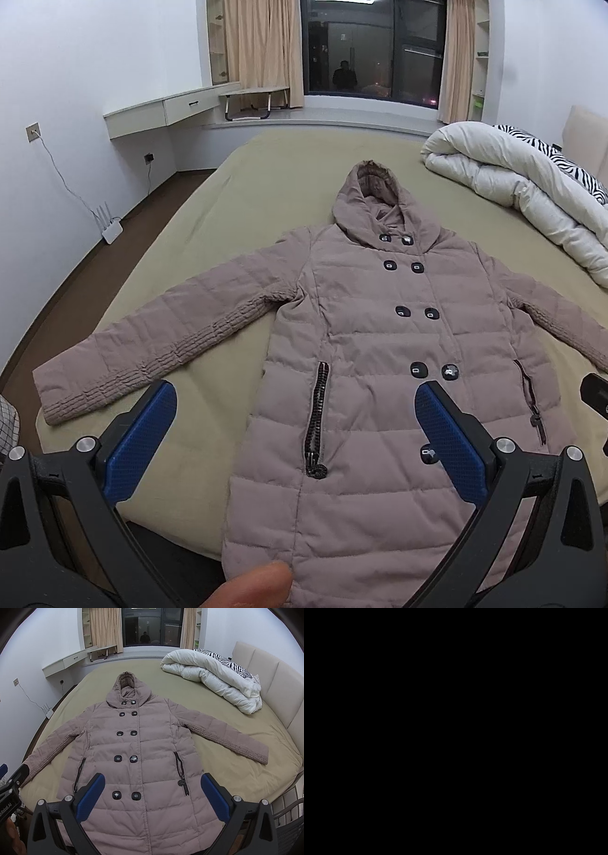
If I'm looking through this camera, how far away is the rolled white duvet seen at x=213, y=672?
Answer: About 27.3 inches
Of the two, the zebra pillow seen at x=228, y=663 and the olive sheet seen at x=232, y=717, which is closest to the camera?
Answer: The olive sheet
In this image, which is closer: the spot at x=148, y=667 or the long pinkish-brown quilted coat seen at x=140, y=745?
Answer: The long pinkish-brown quilted coat seen at x=140, y=745
